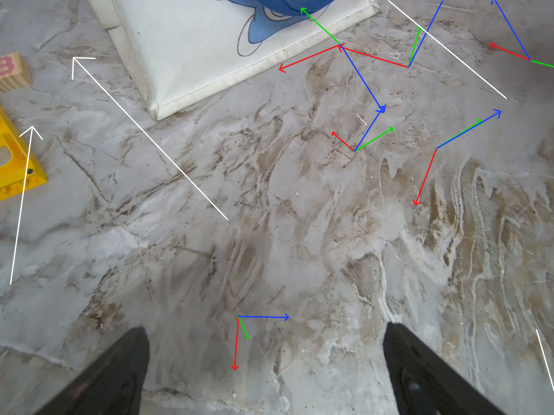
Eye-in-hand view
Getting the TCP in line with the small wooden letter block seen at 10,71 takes 26.0 cm to the left and 6.9 cm up.
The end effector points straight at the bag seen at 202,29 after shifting 5.8 cm to the left and 10.2 cm up.
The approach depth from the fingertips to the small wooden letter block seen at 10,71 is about 22.5 cm.
